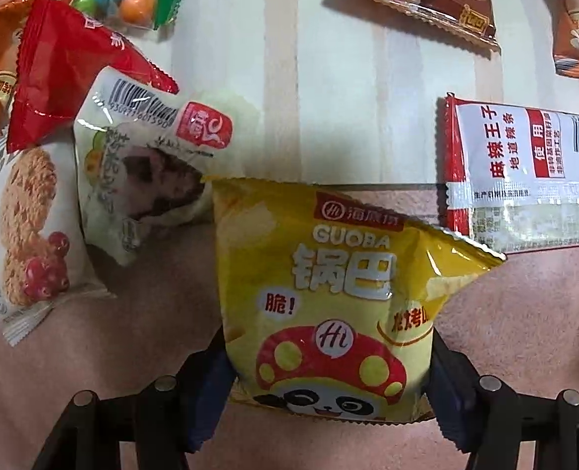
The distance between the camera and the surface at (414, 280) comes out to 77 millimetres.
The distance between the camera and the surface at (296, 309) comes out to 85 millimetres.
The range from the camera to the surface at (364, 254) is 81 millimetres.
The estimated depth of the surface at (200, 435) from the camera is 65 millimetres.
